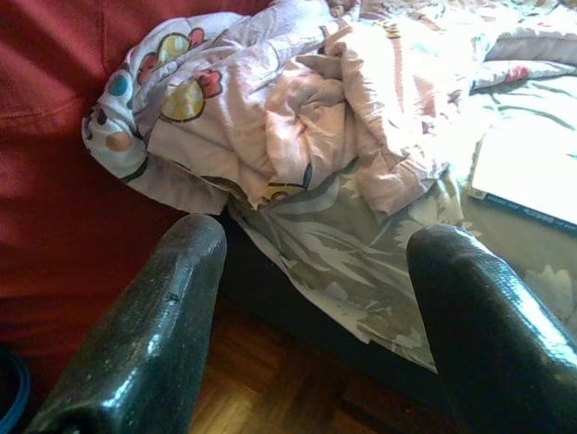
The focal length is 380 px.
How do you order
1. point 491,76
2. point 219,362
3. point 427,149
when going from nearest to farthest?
point 427,149 < point 491,76 < point 219,362

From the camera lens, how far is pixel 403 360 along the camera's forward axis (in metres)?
0.59

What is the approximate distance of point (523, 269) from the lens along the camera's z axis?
0.40m

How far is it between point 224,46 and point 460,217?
38.6 cm

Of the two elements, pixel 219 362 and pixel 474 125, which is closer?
pixel 474 125

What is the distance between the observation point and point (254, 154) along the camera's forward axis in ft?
1.50

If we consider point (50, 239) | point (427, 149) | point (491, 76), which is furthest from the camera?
point (491, 76)

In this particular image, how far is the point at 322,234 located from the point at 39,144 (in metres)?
0.35

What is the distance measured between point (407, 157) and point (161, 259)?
1.257 ft

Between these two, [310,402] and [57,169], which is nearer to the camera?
[57,169]

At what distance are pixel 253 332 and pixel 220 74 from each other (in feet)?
1.60

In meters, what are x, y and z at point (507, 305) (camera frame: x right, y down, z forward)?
(0.037, 0.015, 0.062)

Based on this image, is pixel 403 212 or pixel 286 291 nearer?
pixel 403 212

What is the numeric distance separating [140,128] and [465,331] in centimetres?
49.0

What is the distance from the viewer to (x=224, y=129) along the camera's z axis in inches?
18.01

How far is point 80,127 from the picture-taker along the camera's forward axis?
468mm

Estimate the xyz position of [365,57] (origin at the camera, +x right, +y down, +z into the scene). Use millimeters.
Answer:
(91, -189, 447)

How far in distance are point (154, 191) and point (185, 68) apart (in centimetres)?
16.9

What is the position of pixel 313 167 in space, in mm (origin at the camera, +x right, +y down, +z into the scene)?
(28, -55, 428)

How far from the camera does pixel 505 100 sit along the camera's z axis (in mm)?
612

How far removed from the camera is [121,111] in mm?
453

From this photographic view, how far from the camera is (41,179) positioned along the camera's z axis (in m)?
0.45

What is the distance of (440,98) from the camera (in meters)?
0.48
